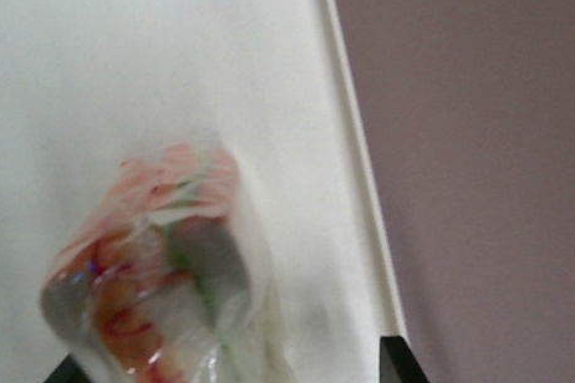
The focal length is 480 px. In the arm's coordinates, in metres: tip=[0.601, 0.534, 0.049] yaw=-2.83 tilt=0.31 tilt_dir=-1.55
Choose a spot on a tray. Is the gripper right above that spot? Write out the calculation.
Tray: at (24, 41)
Spot straight below the gripper: (248, 343)
Gap right in the image: about -0.098 m
Gap up in the image: about 0.125 m
Image right, in the arm's axes = (cos(yaw), sin(yaw)) = (cos(-2.83), sin(-2.83)) = (-0.952, -0.307)
Image up, in the arm's axes = (-sin(yaw), cos(yaw)) = (0.307, -0.952)
Move = gap right * image right + gap up * image up = -0.098 * (-0.952, -0.307) + 0.125 * (0.307, -0.952) = (0.132, -0.089) m
New position = tip + move = (0.601, 0.534) + (0.132, -0.089) = (0.733, 0.445) m
Length of the move = sqrt(0.132^2 + (-0.089)^2) = 0.159 m
Lined up (within 0.02 m)? 0.159 >= 0.02, so no
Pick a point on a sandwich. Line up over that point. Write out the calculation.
Sandwich: at (173, 302)
Spot straight below the gripper: (248, 343)
Gap right in the image: about -0.020 m
Gap up in the image: about 0.016 m
Image right, in the arm's axes = (cos(yaw), sin(yaw)) = (cos(-2.83), sin(-2.83)) = (-0.952, -0.307)
Image up, in the arm's axes = (-sin(yaw), cos(yaw)) = (0.307, -0.952)
Move = gap right * image right + gap up * image up = -0.020 * (-0.952, -0.307) + 0.016 * (0.307, -0.952) = (0.024, -0.009) m
New position = tip + move = (0.601, 0.534) + (0.024, -0.009) = (0.625, 0.525) m
Length of the move = sqrt(0.024^2 + (-0.009)^2) = 0.026 m
Lined up to begin with (within 0.02 m)? 0.026 >= 0.02, so no
